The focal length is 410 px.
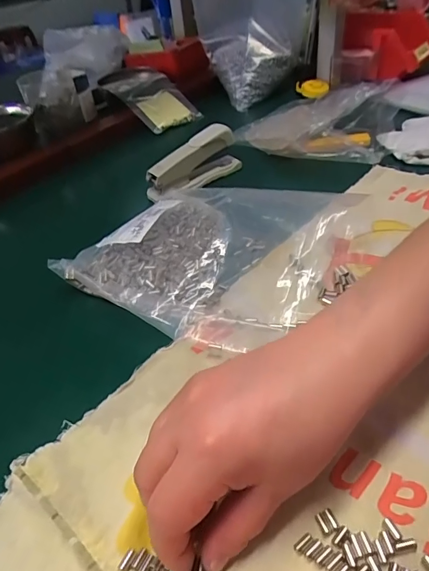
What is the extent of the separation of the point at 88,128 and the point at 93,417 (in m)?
0.518

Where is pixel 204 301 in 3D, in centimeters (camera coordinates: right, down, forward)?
(-0.8, 1.3, 34.2)

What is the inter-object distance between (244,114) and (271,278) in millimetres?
415

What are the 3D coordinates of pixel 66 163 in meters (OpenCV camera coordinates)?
(-0.206, -0.171, 0.577)

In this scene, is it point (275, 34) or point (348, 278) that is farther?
point (275, 34)

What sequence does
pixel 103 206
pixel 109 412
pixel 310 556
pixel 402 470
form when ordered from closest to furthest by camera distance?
pixel 310 556 → pixel 402 470 → pixel 109 412 → pixel 103 206

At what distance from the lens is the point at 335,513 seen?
0.216 m

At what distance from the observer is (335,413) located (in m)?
0.186

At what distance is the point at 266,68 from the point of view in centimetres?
66.4

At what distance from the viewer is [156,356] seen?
0.307 m

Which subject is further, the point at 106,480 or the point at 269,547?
the point at 106,480

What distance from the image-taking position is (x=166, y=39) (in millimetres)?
839

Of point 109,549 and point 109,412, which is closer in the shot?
point 109,549

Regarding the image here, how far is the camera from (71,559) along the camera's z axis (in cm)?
21.4

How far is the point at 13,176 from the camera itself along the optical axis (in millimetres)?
557

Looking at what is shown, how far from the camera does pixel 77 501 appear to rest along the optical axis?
0.767 ft

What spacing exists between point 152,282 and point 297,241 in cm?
13.4

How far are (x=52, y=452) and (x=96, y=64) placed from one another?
762 millimetres

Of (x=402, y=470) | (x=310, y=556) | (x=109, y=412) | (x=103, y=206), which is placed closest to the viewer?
(x=310, y=556)

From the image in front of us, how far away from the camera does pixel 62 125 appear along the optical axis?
63.5cm

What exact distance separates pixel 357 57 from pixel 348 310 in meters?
0.572

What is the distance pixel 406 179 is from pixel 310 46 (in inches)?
15.21

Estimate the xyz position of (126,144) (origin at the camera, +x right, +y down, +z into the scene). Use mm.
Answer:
(-128, -205, 598)
